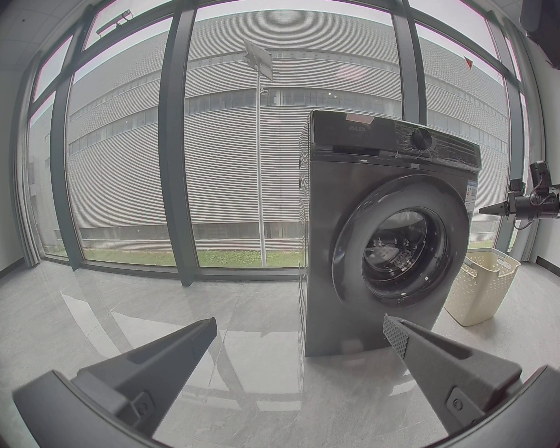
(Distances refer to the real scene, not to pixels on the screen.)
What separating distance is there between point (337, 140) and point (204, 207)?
0.96 meters

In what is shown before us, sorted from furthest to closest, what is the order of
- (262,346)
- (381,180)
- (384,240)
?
(262,346) → (384,240) → (381,180)

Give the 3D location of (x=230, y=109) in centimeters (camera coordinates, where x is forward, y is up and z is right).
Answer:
(93.9, 67.4, -29.7)

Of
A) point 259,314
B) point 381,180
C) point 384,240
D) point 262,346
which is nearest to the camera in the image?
point 381,180

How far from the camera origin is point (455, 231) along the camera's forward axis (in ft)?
1.40

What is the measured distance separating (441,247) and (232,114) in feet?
3.91

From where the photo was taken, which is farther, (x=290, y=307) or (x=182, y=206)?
(x=182, y=206)

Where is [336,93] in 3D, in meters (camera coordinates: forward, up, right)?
(0.885, 0.776, 0.317)

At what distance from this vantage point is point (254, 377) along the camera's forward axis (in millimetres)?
522

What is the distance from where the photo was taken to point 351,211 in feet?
1.39

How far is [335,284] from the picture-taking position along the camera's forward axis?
1.494 feet

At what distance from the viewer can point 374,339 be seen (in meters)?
0.55

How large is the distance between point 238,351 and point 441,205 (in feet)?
3.00

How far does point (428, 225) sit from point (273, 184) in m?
0.82

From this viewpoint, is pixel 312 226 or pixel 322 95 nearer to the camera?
pixel 312 226

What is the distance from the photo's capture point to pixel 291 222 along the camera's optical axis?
3.657 feet

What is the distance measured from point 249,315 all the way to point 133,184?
1196 mm

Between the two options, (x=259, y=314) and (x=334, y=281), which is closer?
(x=334, y=281)

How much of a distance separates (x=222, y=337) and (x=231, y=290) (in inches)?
14.47

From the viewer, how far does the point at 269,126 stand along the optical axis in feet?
3.15

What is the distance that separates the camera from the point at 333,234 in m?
0.44

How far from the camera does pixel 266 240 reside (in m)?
1.15

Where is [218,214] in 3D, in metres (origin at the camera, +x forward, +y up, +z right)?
(1.117, 0.064, -0.392)
